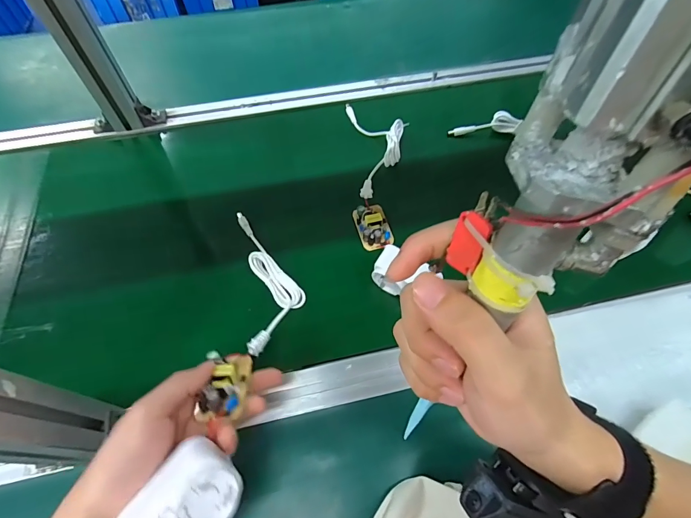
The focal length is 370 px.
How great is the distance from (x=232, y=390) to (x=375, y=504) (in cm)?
15.5

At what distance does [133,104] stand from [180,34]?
207mm

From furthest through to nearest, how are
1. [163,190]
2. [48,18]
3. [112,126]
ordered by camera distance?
1. [163,190]
2. [112,126]
3. [48,18]

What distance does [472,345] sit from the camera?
0.152 meters

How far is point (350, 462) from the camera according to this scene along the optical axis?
326 mm

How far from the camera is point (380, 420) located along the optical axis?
33.4 cm

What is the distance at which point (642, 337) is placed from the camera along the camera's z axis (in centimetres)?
37.1

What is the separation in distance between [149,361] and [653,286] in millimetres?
721

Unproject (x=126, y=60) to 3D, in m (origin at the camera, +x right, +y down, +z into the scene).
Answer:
(-0.364, -0.331, 0.609)

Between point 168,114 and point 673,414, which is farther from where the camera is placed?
point 168,114

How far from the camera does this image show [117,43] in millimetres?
599

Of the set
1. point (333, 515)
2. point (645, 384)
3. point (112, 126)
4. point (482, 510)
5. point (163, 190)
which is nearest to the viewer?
point (482, 510)

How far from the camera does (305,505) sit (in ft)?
1.036

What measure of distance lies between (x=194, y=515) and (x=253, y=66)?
708mm

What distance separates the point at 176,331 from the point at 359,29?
2.050 ft

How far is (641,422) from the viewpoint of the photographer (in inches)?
12.92

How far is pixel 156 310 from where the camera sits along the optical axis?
0.571 m

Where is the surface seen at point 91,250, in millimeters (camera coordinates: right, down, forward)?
(-345, -12, 498)

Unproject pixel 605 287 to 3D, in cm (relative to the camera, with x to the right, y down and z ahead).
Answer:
(36.7, 4.0, 51.7)

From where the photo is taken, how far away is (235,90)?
0.692 m

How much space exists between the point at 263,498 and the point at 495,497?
20.1 cm

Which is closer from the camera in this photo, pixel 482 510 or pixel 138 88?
pixel 482 510

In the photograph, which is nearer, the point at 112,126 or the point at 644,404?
the point at 644,404
